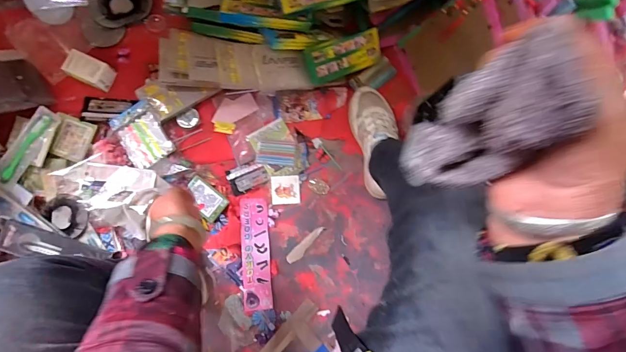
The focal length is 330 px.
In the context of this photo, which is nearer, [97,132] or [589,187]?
[589,187]

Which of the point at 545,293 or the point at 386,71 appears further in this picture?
the point at 386,71

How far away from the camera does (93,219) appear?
650mm

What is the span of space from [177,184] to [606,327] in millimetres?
673

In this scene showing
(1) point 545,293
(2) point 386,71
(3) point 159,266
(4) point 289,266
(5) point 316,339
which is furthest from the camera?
(2) point 386,71

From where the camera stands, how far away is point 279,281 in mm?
708

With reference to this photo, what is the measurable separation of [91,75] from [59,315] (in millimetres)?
575

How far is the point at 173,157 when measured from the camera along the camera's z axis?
69.9 centimetres

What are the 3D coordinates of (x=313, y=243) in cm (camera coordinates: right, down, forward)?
(0.0, 14.8, 73.2)

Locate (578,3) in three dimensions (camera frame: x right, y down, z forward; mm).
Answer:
(434, -283, 604)

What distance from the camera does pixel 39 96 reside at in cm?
67.9

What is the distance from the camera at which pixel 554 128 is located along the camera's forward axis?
0.17 metres

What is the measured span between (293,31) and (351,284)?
0.55 meters

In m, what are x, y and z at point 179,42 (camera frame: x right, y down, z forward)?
(-0.273, -0.270, 0.672)

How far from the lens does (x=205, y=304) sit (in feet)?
2.21

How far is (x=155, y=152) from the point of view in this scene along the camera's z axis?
2.254 feet

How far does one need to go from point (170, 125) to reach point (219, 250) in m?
0.30

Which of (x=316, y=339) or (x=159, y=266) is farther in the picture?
(x=316, y=339)

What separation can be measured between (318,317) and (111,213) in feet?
1.59

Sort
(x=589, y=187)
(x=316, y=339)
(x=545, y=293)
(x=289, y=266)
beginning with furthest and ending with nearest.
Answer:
(x=289, y=266) > (x=316, y=339) > (x=545, y=293) > (x=589, y=187)

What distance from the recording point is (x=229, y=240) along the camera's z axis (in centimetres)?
68.0

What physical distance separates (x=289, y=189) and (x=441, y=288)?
46.5cm

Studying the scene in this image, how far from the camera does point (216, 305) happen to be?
27.00 inches
